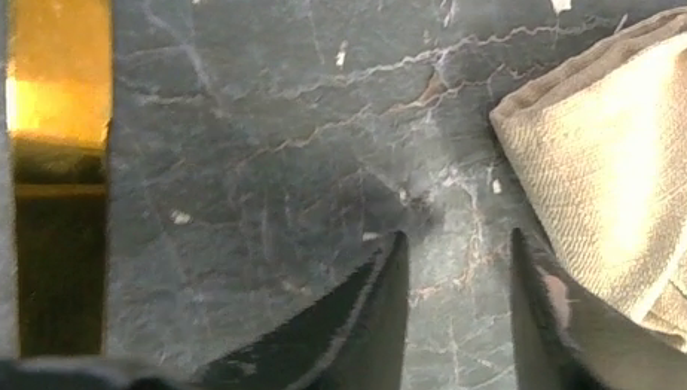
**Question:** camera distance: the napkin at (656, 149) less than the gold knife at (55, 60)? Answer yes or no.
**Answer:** No

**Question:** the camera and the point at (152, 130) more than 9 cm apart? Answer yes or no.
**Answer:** Yes

